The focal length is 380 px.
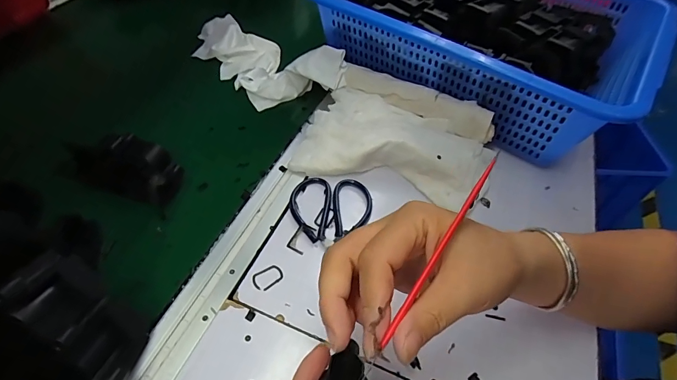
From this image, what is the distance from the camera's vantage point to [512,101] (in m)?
0.388

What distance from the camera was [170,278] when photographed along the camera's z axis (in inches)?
13.32

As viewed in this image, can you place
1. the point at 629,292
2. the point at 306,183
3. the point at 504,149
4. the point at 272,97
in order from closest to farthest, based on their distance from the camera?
the point at 629,292 < the point at 306,183 < the point at 504,149 < the point at 272,97

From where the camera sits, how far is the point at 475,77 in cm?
39.4

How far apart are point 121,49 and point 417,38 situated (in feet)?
1.867

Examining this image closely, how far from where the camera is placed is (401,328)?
0.604ft

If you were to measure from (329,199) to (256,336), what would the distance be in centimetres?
15.2

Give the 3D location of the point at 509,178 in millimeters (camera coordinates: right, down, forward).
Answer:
(193, -13, 425)

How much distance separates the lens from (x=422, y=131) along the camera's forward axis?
0.418 meters

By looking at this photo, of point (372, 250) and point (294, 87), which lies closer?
point (372, 250)

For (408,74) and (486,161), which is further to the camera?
(408,74)

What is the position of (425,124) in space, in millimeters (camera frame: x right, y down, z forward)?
(100, -74, 430)

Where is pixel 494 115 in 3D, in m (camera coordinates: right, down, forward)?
(0.168, -0.081, 0.405)

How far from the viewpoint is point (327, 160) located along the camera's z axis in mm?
411

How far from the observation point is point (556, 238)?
0.269 m

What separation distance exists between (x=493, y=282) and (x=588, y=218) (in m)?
0.255

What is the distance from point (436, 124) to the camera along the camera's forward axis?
1.407 feet

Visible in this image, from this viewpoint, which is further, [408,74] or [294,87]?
[294,87]

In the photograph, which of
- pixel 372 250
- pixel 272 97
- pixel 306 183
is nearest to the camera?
pixel 372 250

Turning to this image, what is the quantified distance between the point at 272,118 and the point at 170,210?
178 millimetres

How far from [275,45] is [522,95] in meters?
0.356

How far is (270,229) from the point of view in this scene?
1.213 ft

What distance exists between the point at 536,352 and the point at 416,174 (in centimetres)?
19.9
